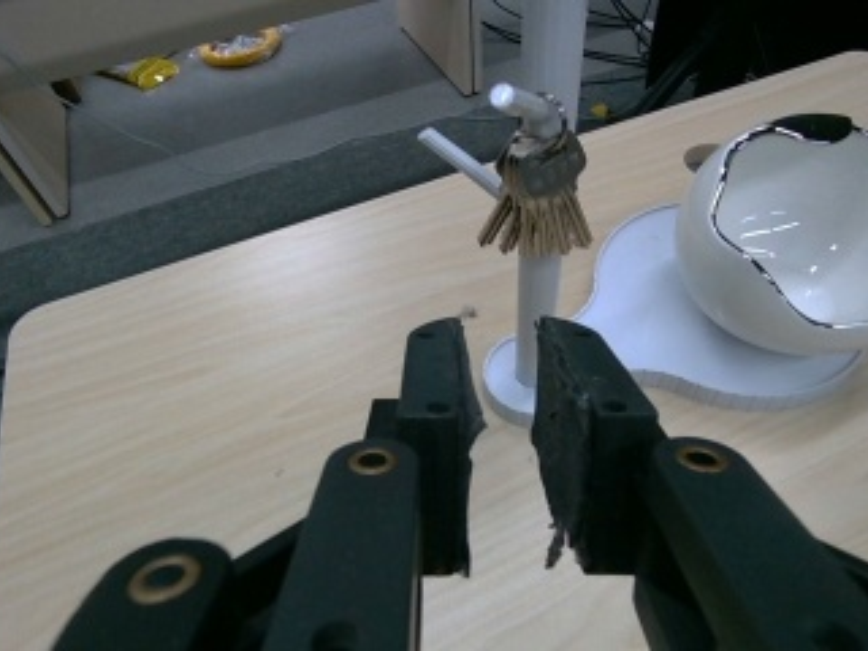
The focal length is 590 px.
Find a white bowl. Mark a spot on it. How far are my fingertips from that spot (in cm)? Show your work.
Where the fingertips would meet: at (503, 365), depth ≈ 11.4 cm
White bowl: at (823, 226), depth ≈ 35.5 cm
Forward = object depth − fingertip depth = 35.5 − 11.4 = 24.1 cm
Right of the fingertips ≈ 21.5 cm
Down from the fingertips ≈ -6.8 cm
Total distance = √(forward² + right² + down²) = √(24.1² + 21.5² + (-6.8)²) = 33.0 cm
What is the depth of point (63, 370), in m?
0.388
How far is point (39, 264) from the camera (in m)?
1.458
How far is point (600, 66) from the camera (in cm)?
185.1
